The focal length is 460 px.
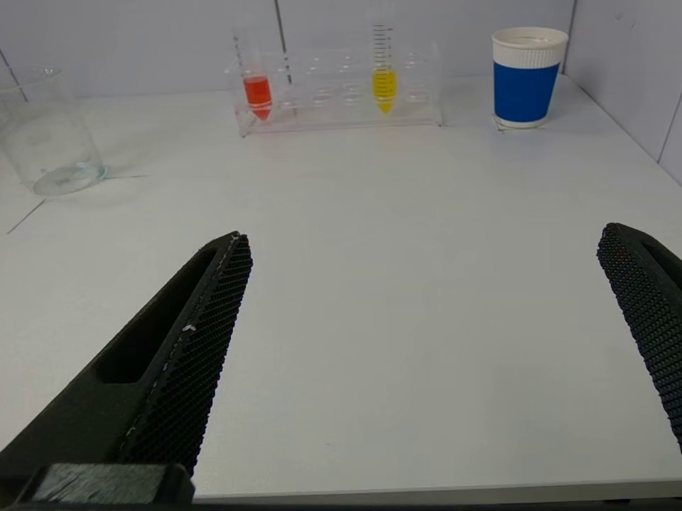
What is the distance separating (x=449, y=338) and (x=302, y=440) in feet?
0.344

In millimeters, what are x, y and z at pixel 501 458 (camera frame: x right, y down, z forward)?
(78, 99, 215)

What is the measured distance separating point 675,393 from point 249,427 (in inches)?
8.28

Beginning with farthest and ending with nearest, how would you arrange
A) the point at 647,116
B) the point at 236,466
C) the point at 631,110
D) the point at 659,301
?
the point at 631,110
the point at 647,116
the point at 236,466
the point at 659,301

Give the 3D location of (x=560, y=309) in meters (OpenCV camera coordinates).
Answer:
(0.143, 0.035, 0.287)

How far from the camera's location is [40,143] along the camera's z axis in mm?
453

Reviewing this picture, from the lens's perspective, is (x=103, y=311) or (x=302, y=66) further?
(x=302, y=66)

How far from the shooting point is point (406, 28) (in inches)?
24.79

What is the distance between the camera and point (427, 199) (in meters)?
0.408

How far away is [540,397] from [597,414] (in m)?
0.029

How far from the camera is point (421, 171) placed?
0.449m

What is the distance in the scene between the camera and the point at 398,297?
1.030 ft

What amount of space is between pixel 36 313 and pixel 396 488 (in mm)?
281

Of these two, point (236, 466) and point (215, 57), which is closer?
point (236, 466)

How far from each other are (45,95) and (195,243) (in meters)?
0.199

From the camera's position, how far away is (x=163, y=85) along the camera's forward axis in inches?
28.00

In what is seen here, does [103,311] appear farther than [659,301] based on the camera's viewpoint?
Yes

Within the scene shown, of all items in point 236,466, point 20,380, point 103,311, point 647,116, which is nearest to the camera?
point 236,466

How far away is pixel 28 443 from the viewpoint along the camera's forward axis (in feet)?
0.235

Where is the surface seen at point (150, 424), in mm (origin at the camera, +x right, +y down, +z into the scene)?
(-30, 27, 75)

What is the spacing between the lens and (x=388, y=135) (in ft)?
1.710

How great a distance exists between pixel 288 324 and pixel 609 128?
42.4 cm

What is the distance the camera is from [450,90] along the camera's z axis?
62.1 centimetres
